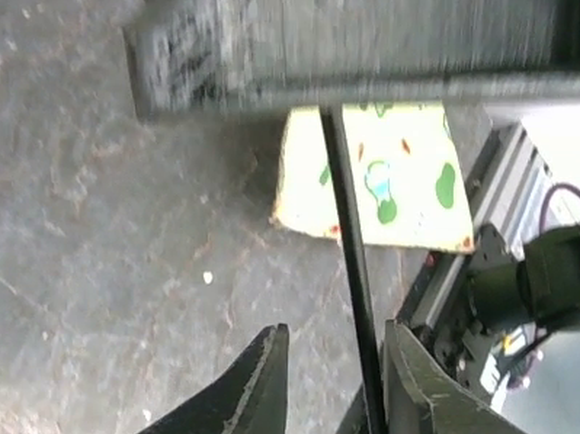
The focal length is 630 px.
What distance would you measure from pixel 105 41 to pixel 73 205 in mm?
119

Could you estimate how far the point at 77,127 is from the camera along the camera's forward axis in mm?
396

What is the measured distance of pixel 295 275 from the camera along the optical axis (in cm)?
47.6

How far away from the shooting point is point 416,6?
9.6 centimetres

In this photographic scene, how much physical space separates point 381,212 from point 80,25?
0.893 ft

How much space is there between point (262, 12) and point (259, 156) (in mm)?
397

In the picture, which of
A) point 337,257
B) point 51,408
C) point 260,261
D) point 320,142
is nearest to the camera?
point 51,408

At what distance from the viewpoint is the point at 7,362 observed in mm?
329

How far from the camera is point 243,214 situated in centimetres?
46.1

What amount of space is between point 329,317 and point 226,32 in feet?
1.344

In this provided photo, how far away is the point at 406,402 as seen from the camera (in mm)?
93

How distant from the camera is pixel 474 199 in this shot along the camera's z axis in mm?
698

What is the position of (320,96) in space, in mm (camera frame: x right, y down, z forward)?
(5, -19, 98)

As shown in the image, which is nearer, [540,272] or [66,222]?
[66,222]

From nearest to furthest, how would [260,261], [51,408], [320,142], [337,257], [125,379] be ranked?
[51,408], [125,379], [320,142], [260,261], [337,257]

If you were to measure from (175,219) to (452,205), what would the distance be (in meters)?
0.314

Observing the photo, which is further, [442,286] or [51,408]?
[442,286]

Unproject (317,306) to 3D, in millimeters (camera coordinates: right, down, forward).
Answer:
(22, 70, 481)

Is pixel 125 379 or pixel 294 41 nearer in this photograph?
pixel 294 41

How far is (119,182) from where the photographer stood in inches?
15.87

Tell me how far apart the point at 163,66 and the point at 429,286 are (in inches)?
20.63

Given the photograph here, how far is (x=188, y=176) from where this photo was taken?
0.440 m

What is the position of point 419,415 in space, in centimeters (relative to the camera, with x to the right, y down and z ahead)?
(1.8, 2.8, 8.5)
